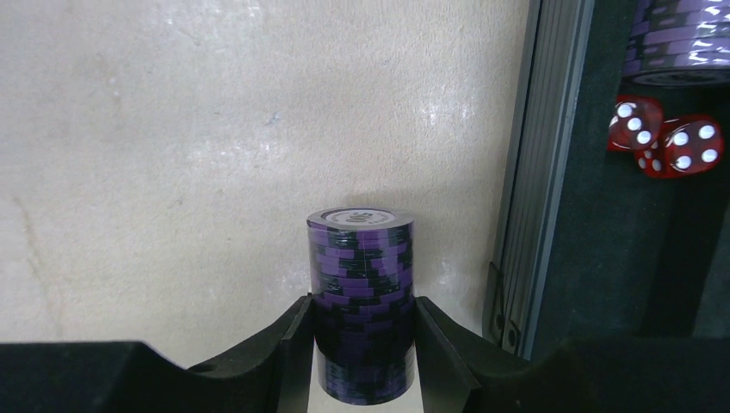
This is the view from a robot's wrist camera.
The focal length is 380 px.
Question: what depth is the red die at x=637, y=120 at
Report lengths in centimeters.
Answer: About 11.6 centimeters.

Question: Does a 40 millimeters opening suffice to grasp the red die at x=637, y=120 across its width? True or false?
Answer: true

